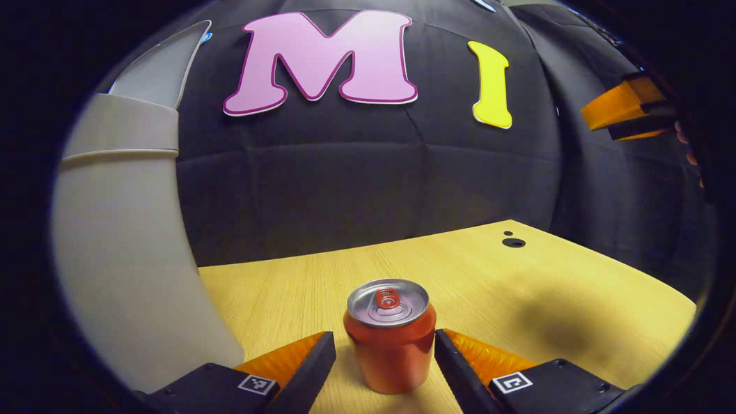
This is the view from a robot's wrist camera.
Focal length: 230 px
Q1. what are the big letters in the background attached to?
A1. the letters are on the dark fabric behind the table.

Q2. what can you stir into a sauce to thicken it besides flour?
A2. a cornstarch slurry

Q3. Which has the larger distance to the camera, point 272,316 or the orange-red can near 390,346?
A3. point 272,316

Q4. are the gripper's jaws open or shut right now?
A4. they're open, with one on each side of the can.

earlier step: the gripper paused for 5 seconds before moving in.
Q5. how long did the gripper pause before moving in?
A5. it paused for 5 seconds.

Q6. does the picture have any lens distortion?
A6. yes, strong fisheye distortion

